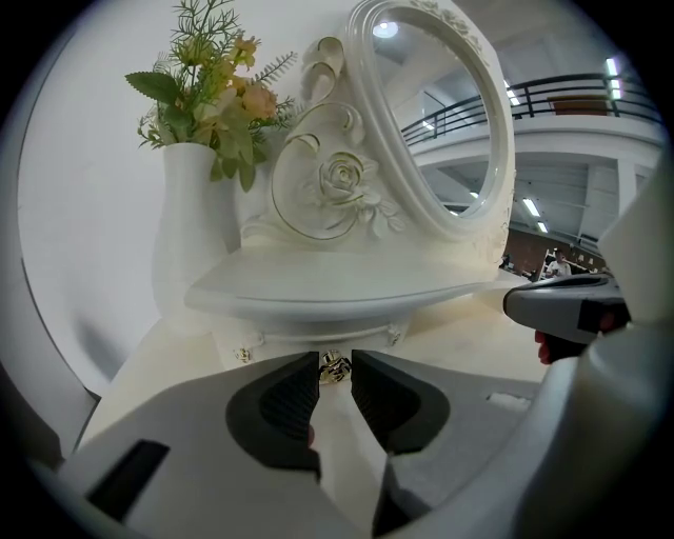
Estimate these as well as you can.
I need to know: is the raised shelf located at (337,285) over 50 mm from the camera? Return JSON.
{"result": true}
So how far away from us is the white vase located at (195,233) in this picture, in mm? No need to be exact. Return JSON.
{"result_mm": 124}
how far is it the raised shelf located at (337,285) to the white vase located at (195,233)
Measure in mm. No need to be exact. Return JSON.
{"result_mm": 148}
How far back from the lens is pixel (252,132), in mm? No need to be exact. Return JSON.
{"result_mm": 128}
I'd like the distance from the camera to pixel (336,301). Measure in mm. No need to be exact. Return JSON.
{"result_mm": 87}
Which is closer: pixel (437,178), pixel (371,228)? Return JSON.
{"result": "pixel (371,228)"}
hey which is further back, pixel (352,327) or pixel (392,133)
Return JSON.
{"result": "pixel (392,133)"}
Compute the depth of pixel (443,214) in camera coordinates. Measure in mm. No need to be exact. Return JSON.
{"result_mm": 240}
